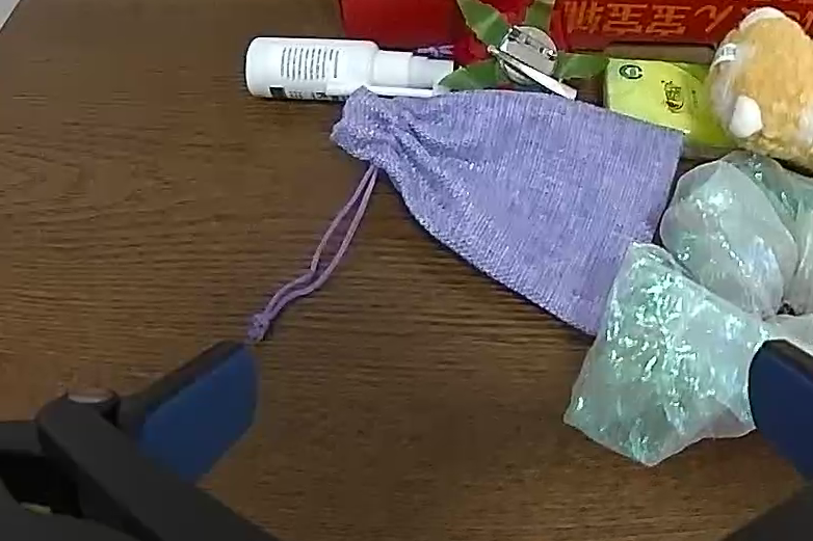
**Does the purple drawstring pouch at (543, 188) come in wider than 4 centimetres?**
yes

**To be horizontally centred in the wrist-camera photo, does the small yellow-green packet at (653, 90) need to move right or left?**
left

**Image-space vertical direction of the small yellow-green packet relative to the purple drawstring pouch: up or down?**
up

